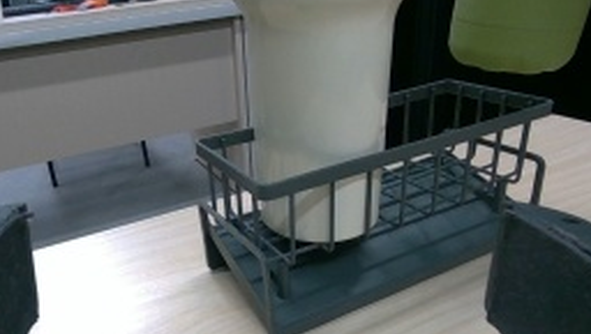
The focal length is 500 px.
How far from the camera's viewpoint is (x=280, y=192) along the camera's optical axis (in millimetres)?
257

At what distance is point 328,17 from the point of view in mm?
250

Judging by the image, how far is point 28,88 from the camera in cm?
131.9

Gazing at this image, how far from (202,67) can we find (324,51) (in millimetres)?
1404

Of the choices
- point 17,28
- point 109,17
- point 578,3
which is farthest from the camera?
point 109,17

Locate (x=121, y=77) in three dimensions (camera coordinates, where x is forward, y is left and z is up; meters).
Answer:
(1.455, 0.525, 0.273)

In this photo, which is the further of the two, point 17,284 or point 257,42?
point 257,42

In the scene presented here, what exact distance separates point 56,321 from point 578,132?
0.572m

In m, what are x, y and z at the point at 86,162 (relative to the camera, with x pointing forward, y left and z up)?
(2.274, 0.998, 0.024)

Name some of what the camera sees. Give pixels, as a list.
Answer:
- dark wire basket (379, 254)

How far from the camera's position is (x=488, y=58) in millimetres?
318

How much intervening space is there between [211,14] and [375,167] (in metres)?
1.344

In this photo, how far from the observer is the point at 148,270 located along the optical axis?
364 mm

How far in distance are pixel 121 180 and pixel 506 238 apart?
2.145m

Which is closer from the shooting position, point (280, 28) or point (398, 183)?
point (280, 28)

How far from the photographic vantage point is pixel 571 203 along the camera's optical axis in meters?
0.451

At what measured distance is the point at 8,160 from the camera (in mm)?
1360

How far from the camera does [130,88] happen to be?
58.45 inches
